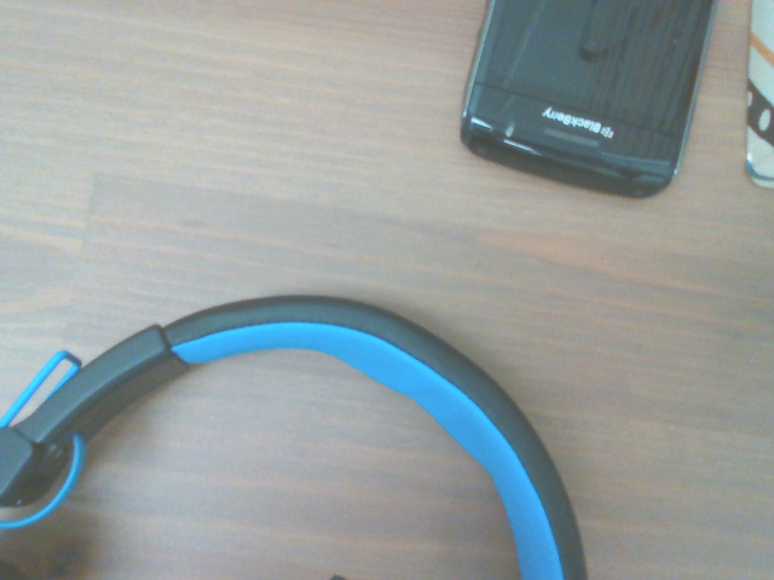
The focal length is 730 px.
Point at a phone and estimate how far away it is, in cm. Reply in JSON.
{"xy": [582, 91], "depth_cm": 17.2}
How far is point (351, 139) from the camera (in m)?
0.182
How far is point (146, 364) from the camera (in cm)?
15.9
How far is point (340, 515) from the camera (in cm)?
17.3
